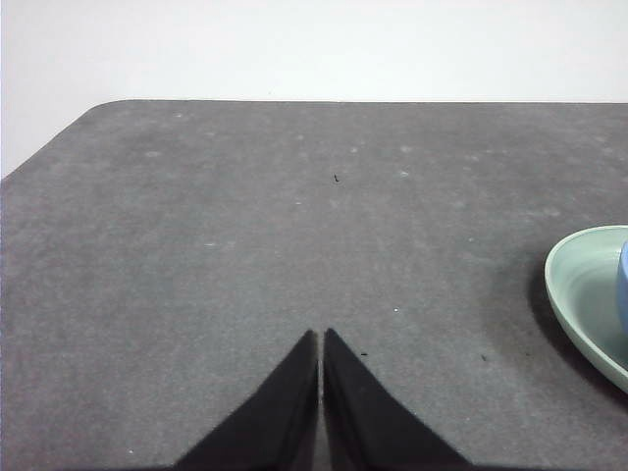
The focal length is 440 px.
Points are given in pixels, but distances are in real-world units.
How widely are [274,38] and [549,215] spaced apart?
1.469ft

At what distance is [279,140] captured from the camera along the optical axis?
561 millimetres

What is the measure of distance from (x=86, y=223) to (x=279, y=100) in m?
0.392

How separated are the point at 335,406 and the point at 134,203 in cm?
37.7

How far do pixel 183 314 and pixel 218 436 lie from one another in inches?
9.29

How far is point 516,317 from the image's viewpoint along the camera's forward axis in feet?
0.991

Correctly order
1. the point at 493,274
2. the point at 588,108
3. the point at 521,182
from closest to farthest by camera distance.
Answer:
1. the point at 493,274
2. the point at 521,182
3. the point at 588,108

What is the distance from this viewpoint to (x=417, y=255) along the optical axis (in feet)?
1.179

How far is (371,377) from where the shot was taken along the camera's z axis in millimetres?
94

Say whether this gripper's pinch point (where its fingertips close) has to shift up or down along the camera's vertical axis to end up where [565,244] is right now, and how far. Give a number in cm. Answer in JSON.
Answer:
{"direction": "up", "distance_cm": 2.3}

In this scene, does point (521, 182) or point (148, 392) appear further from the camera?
point (521, 182)

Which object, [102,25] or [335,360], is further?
[102,25]

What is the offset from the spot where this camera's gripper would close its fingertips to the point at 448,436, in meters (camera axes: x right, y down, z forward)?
(0.064, 0.072, 0.104)

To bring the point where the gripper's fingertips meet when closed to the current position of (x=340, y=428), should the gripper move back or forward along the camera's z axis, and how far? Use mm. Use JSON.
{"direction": "back", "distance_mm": 33}

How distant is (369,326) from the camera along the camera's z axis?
29.1cm

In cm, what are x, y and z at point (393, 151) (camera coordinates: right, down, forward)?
(8.8, -10.3, 54.2)

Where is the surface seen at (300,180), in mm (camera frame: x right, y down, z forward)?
(-22, -59, 471)

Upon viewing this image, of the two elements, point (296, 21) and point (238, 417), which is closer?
point (238, 417)

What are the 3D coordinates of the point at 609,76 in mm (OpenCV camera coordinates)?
(454, -252, 703)

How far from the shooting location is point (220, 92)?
26.94 inches

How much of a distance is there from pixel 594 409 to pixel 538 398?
29 millimetres

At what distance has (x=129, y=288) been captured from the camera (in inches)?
12.49

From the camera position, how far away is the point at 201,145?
1.780ft

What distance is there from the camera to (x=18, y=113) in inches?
26.79

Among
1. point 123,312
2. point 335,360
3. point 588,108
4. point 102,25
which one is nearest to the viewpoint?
point 335,360

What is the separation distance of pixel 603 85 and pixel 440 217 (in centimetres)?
50.4

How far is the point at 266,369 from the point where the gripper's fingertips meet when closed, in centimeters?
14.9
